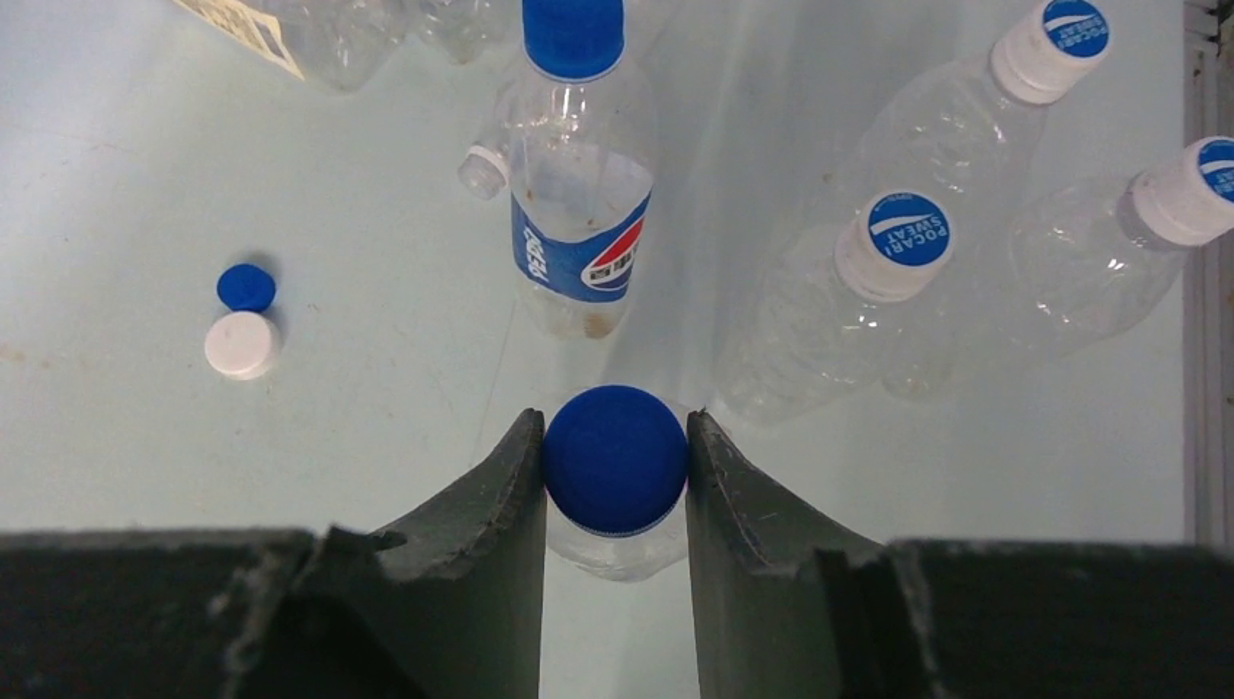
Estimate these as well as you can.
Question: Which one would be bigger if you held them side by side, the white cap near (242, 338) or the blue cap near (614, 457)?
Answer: the white cap

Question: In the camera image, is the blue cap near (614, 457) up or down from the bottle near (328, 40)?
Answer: down

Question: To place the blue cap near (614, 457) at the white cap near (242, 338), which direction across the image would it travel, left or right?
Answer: left

